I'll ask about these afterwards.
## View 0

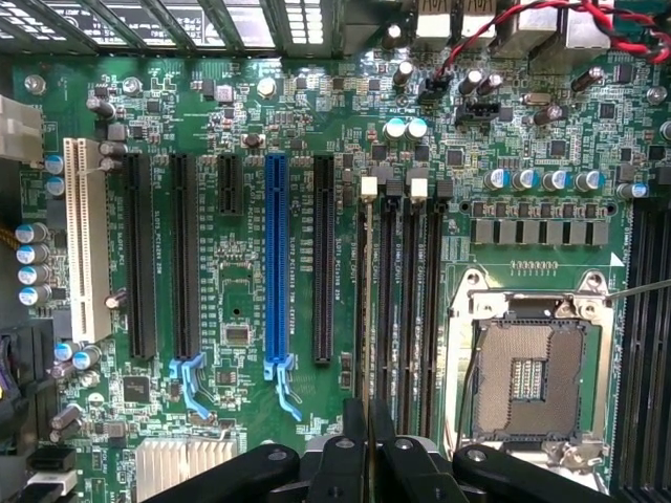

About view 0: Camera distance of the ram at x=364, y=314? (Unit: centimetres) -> around 18.9 centimeters
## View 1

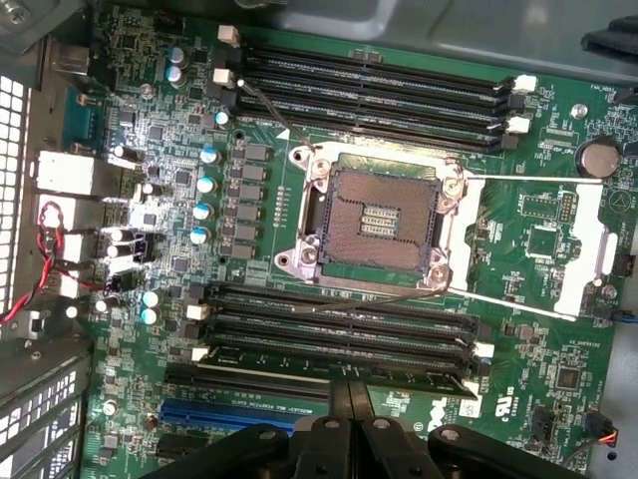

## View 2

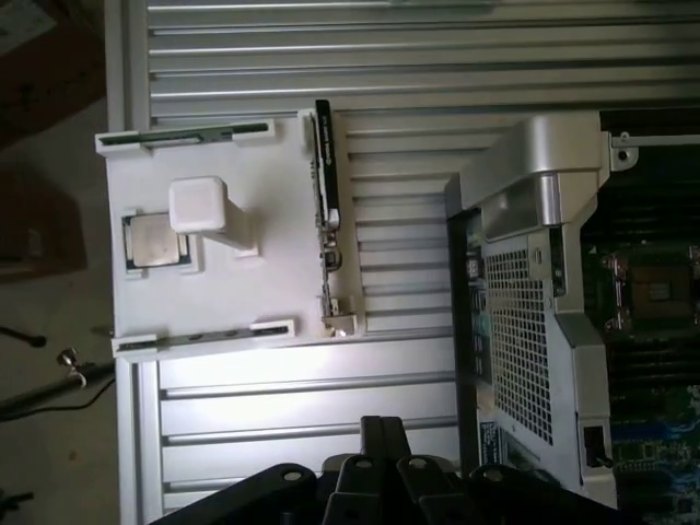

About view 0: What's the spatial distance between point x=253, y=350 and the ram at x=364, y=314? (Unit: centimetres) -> around 5.4 centimeters
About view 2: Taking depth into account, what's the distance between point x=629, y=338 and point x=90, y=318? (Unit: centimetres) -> around 127.3 centimeters
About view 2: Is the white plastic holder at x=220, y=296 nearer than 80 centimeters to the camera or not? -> yes
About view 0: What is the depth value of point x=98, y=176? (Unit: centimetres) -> around 17.5 centimeters
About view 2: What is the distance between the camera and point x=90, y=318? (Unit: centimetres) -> around 119.3 centimeters
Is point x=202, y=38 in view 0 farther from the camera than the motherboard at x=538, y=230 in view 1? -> no
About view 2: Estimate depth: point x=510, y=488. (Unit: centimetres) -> around 9.5 centimeters
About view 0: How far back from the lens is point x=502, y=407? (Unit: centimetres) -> around 19.2 centimeters
